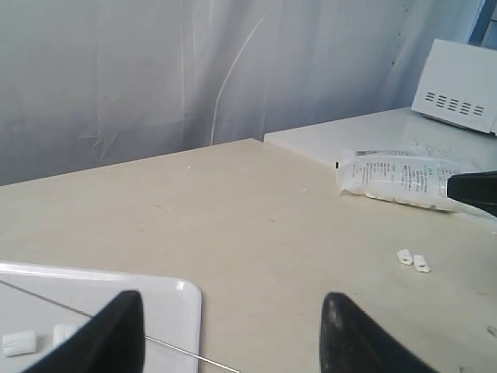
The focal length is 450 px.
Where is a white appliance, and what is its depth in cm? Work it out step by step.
Pixel: (477, 83)
Opposite edges: (466, 129), (482, 47)
Size in pixels = √((482 - 466)² + (129 - 47)²) = 84 px
Real size ≈ 25.0 cm
Depth = focal length · real size / size in pixels = 450 · 25.0 / 84 = 133.9 cm
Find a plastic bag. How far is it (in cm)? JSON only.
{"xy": [398, 177], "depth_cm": 85.0}
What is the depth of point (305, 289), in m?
0.57
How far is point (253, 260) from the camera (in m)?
0.61
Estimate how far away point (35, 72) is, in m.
0.78
